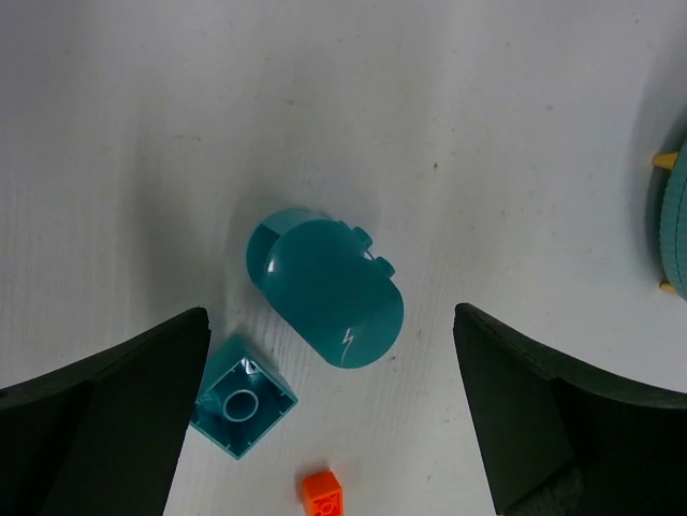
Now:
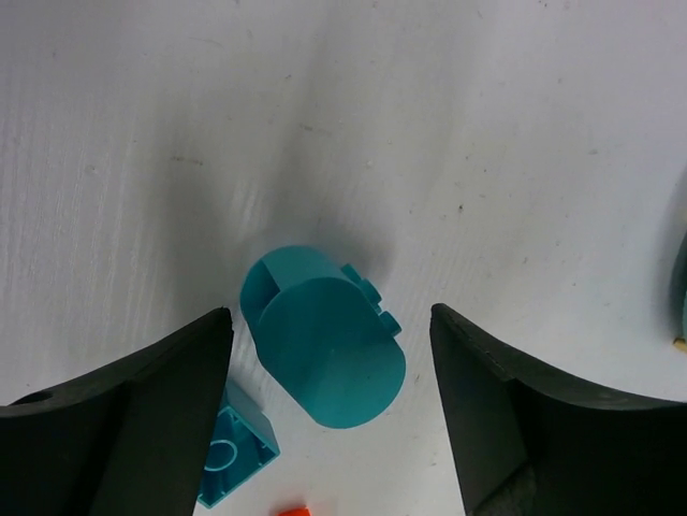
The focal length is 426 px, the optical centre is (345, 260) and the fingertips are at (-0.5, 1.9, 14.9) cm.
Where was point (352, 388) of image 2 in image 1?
[357, 328]
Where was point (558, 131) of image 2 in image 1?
[513, 90]
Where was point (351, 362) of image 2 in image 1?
[353, 303]
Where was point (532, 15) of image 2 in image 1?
out of view
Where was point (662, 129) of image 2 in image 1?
[608, 83]
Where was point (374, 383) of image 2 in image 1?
[376, 322]
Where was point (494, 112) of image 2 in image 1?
[452, 76]
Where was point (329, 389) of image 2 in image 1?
[336, 330]
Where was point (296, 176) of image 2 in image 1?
[284, 146]
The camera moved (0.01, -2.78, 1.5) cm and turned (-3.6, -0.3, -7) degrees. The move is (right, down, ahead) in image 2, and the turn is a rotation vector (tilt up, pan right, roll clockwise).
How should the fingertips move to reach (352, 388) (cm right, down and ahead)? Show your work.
Match in image 1: (357, 328)
Lens distortion: small
Without the rotation = (357, 328) rotated by (3.6, 0.3, 7) degrees = (352, 302)
Disparity in y = 302 − 388 = -86 px
Pixels from centre = 302 − 260 = 42 px
Depth = (focal length × move down − pixels from centre × move ahead) ÷ disparity = (426 × (-2.78) − 42 × 1.5) ÷ (-86) = (-1184.28 − 63) ÷ (-86) = -1247.28 ÷ (-86) = 14.5 cm
Right of the camera = (x − centre x) × depth ÷ focal length = (352 − 345) × 14.5 ÷ 426 = 0.2 cm
Down from the camera = (y − centre y) × depth ÷ focal length = (388 − 260) × 14.5 ÷ 426 = 4.4 cm
From the fingertips = (right, down, depth) − fingertips = (0.2, 4.4, 14.5) − (-0.5, 1.9, 14.9) = (0.7, 2.5, -0.4) cm
Between the fingers? maybe
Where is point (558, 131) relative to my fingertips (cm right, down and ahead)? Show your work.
Match in image 1: (513, 90)
Lens distortion: small
Without the rotation = (513, 90) rotated by (3.6, 0.3, 7) degrees = (542, 81)
Disparity in y = 81 − 131 = -50 px
Pixels from centre = 81 − 260 = -179 px
Depth = (focal length × move down − pixels from centre × move ahead) ÷ disparity = (426 × (-2.78) − (-179) × 1.5) ÷ (-50) = (-1184.28 − (-268.5)) ÷ (-50) = -915.78 ÷ (-50) = 18.3 cm
Right of the camera = (x − centre x) × depth ÷ focal length = (558 − 345) × 18.3 ÷ 426 = 9.2 cm
Down from the camera = (y − centre y) × depth ÷ focal length = (131 − 260) × 18.3 ÷ 426 = -5.5 cm
From the fingertips = (right, down, depth) − fingertips = (9.2, -5.5, 18.3) − (-0.5, 1.9, 14.9) = (9.7, -7.4, 3.4) cm
Between the fingers? no
